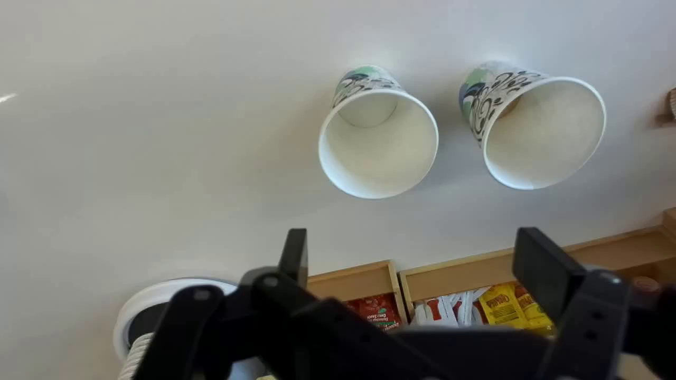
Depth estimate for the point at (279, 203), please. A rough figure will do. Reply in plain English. I'd say 44 cm.
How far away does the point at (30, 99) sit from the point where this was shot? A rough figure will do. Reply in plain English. 37 cm.
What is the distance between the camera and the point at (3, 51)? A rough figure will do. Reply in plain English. I'd say 34 cm.
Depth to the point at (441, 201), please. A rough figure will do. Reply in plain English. Maybe 45 cm.
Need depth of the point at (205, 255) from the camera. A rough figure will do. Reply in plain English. About 48 cm from the camera.
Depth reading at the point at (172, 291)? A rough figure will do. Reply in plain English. 48 cm or so.
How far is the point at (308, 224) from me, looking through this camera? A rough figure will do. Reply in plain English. 46 cm.
